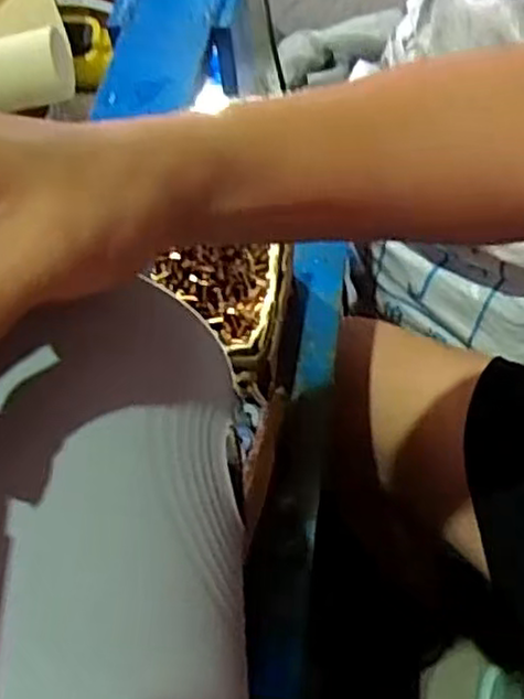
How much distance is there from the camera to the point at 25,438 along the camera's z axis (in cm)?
23.4

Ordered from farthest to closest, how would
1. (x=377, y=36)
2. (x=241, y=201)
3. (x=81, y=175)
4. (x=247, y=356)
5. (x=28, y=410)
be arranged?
(x=377, y=36) > (x=247, y=356) > (x=241, y=201) > (x=28, y=410) > (x=81, y=175)

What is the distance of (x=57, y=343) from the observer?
249 mm

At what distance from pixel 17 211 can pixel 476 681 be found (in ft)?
3.360

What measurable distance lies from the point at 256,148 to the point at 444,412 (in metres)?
0.387

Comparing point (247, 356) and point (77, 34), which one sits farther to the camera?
point (77, 34)

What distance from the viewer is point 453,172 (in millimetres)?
301

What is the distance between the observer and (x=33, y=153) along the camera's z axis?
0.205 m

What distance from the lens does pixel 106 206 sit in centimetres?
21.3

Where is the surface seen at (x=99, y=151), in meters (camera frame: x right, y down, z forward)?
(-0.046, -0.056, 0.220)

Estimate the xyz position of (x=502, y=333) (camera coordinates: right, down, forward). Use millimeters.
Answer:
(203, -14, 667)

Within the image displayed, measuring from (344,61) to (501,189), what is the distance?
1.144 m

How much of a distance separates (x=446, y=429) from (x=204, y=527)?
14.86 inches

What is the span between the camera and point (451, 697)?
1.049m

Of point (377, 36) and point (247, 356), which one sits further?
point (377, 36)

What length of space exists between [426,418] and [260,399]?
8.65 inches

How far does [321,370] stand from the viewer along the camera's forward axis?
491 mm

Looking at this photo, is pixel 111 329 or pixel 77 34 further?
pixel 77 34

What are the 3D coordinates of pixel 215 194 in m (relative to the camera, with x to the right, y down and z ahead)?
(-0.015, -0.051, 0.255)

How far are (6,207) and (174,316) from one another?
105 millimetres

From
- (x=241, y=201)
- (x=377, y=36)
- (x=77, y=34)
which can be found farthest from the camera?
(x=377, y=36)

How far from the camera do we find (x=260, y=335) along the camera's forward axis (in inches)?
17.26

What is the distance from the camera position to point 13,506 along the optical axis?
0.710 feet
